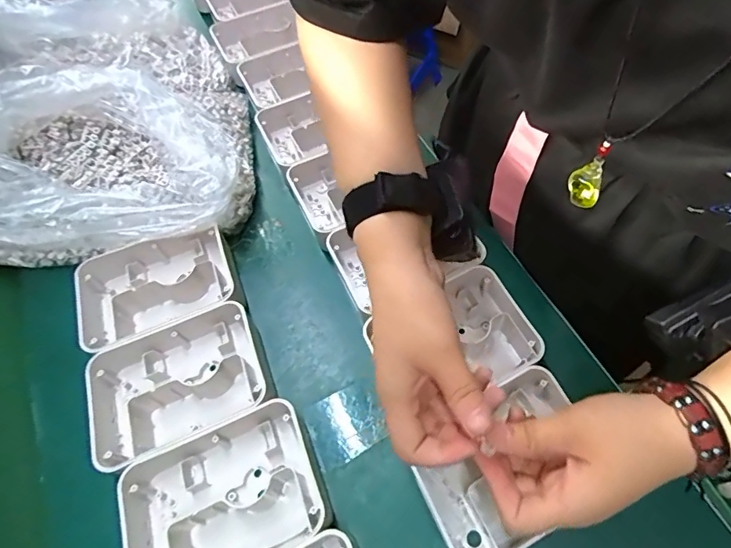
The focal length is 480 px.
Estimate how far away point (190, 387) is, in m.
0.369
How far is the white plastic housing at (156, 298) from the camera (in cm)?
43.9
